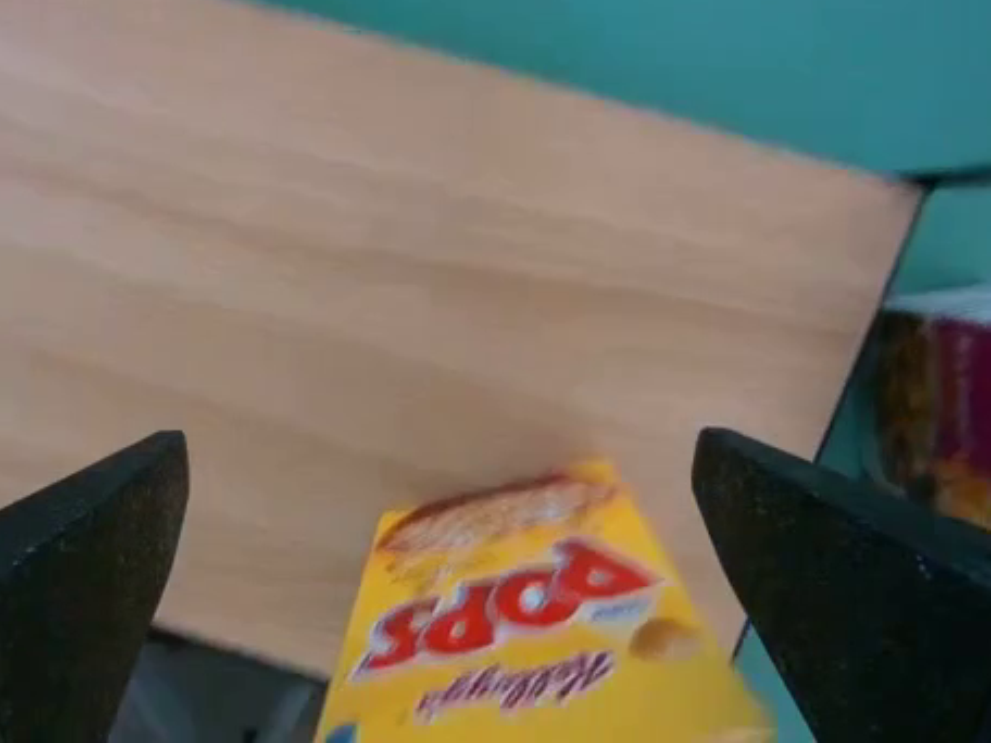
Measured from the fingertips, the pink Raisin Bran cereal box seen at (x=983, y=359) is 164 millimeters away.
